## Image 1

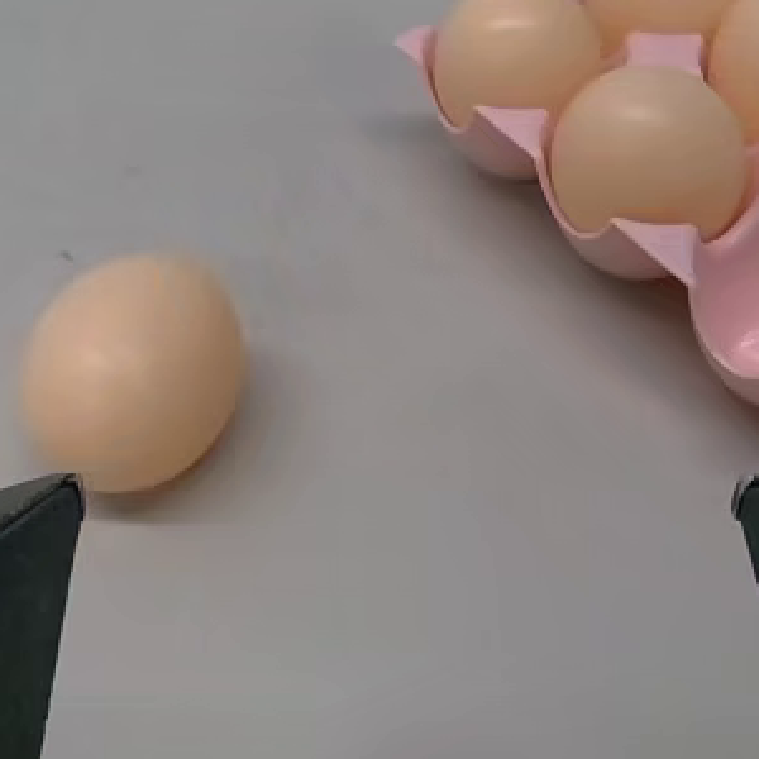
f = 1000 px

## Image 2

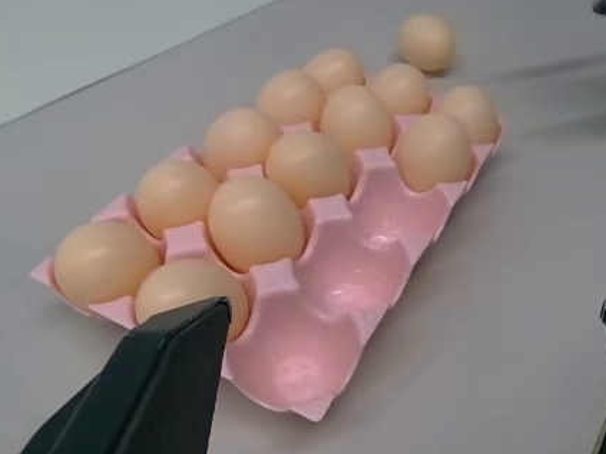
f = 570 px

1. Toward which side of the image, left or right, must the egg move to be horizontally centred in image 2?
right
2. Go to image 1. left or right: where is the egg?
left
